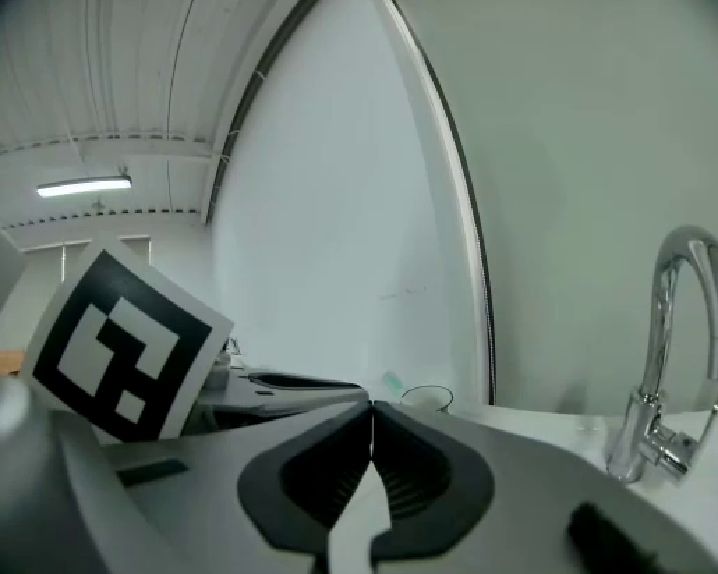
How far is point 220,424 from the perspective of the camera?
65 millimetres

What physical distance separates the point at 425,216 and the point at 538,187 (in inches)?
10.01

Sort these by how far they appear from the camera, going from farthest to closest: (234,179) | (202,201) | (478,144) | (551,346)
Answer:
1. (202,201)
2. (234,179)
3. (478,144)
4. (551,346)

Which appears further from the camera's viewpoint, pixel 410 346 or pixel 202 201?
pixel 202 201

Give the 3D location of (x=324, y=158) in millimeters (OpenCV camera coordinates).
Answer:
(-103, -371, 557)

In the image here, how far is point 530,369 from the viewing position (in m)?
0.342

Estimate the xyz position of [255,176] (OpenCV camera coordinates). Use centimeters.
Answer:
(-59.0, -63.4, 107.8)

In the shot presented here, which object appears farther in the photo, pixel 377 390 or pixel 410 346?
pixel 377 390

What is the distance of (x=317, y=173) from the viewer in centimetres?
58.8

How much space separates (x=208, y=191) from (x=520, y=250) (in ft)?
10.743

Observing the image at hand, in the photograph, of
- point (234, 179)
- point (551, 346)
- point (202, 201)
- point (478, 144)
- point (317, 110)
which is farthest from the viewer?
point (202, 201)

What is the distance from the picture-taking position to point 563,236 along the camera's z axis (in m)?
0.291

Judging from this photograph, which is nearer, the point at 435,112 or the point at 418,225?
the point at 418,225

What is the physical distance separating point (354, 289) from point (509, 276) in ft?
1.116

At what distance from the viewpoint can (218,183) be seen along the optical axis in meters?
2.296

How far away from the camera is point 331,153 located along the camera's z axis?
1.747ft

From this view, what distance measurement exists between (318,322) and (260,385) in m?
0.521

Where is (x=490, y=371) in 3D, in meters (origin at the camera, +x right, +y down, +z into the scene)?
(0.297, 0.190, 0.407)

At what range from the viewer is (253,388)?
10.1 cm

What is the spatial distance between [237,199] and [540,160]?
1.738 meters

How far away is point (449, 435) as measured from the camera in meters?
0.061

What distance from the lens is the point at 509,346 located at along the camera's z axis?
37.7 cm

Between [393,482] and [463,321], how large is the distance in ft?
1.087
